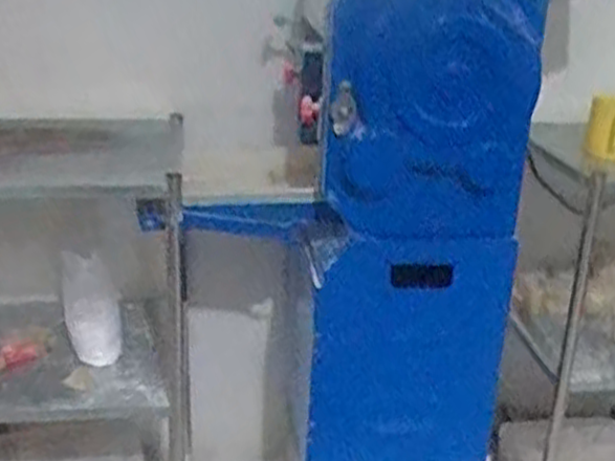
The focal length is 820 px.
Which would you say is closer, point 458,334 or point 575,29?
point 458,334

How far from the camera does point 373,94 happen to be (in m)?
1.19

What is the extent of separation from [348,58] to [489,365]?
0.57m

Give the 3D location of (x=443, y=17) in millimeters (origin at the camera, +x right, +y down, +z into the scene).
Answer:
(189, -296, 1137)

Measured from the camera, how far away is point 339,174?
4.111ft

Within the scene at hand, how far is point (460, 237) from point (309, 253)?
0.821 feet

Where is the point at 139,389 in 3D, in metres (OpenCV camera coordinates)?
(-0.270, 0.256, 1.344)

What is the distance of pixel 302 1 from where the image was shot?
157.3cm

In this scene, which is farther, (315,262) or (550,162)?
(550,162)

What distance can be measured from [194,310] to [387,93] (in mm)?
697

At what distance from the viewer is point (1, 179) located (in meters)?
1.09

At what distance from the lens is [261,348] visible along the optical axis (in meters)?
1.86

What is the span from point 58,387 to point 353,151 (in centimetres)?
61.0

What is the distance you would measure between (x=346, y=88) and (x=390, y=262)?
291 mm

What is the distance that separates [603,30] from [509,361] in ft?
2.31

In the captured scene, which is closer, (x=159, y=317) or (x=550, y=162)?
(x=159, y=317)

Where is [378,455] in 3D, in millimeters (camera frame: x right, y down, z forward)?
(121, 381, 1393)

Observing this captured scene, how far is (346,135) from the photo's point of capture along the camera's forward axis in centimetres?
121.8

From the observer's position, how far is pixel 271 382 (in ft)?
6.36

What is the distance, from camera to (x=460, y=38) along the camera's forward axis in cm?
115.5

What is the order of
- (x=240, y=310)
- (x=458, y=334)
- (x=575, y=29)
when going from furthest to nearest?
(x=240, y=310) → (x=575, y=29) → (x=458, y=334)

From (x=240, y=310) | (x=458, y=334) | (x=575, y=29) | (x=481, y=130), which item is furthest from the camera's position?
(x=240, y=310)

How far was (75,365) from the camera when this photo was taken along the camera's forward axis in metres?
1.37
